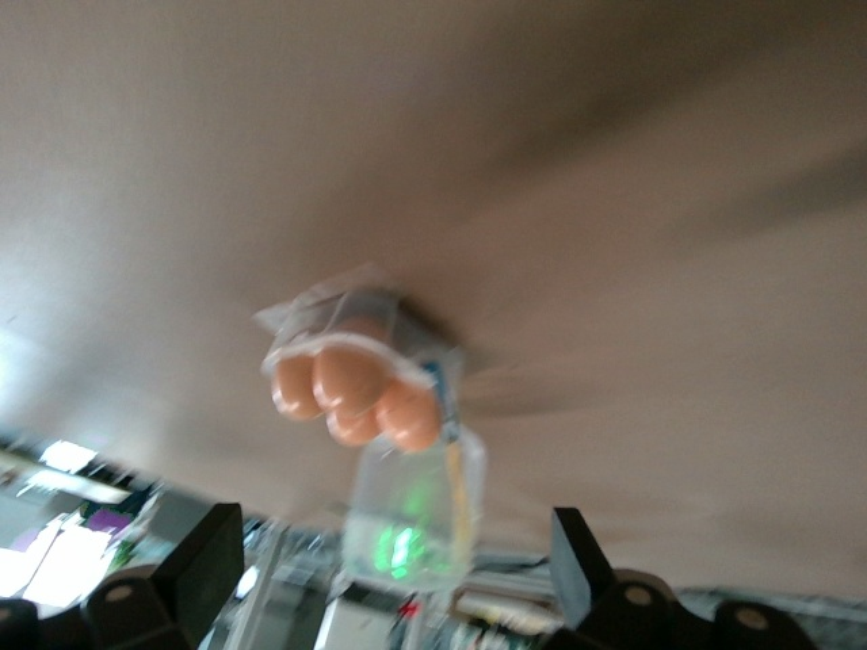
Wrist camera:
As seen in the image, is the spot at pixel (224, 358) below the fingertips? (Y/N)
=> N
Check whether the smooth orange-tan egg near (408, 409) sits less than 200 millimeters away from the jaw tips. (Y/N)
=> Y
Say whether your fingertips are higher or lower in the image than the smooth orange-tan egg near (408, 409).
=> lower
